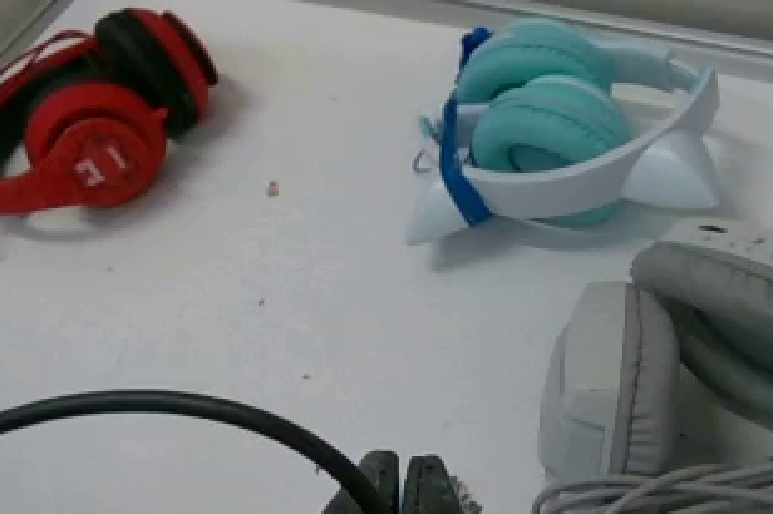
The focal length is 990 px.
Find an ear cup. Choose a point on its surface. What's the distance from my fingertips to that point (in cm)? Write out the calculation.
Where the fingertips would meet: pixel (402, 478), depth ≈ 14.9 cm
Ear cup: pixel (533, 46), depth ≈ 54.0 cm
Ahead = object depth - fingertip depth = 54.0 - 14.9 = 39.1 cm
Right of the fingertips ≈ 5.6 cm
Down from the fingertips ≈ -18.7 cm
Total distance = sqrt(ahead^2 + right^2 + down^2) = sqrt(39.1^2 + 5.6^2 + (-18.7)^2) = 43.7 cm
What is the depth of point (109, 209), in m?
0.68
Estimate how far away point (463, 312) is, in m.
0.55
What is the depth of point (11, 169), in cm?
68.3
